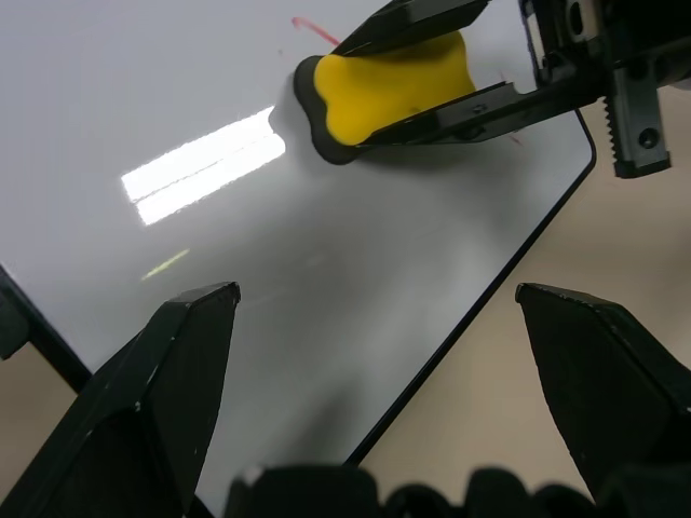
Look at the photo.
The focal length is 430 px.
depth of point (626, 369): 67 mm
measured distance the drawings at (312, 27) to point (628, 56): 109 mm
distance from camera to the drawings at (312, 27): 165 mm
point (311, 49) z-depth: 164 mm
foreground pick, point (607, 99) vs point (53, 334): Point (53, 334)
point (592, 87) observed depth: 133 mm
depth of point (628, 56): 118 mm
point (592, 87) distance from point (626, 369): 103 mm
